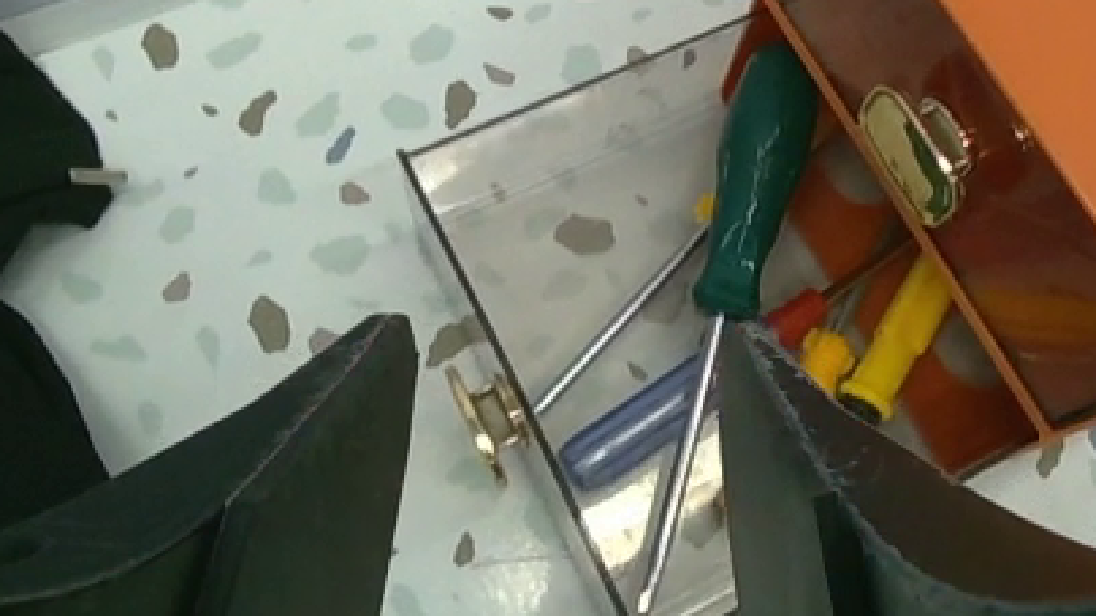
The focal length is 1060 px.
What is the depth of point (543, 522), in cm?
33.9
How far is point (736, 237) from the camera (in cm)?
34.3
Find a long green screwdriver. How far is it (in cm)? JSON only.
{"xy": [771, 118], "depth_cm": 35.3}
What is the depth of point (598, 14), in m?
0.423
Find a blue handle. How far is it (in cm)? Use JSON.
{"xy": [644, 424], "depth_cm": 33.3}
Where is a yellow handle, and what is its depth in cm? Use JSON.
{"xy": [910, 324], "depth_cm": 35.7}
